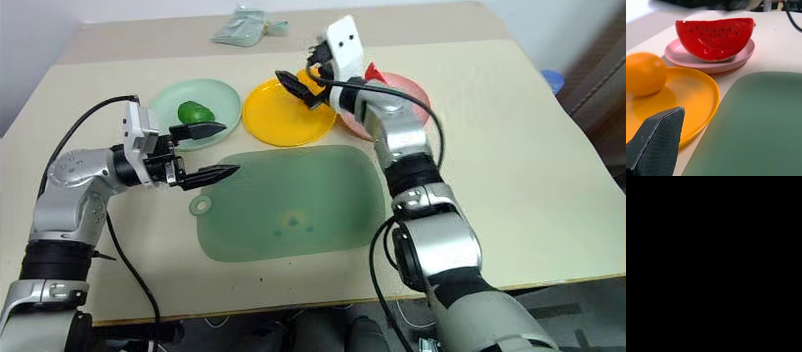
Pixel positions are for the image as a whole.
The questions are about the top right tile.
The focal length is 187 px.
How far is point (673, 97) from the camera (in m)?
0.292
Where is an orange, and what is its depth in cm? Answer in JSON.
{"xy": [641, 72], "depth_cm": 27.0}
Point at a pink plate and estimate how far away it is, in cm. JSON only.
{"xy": [694, 61], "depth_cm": 38.5}
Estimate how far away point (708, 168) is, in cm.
19.5
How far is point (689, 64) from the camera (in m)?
0.374
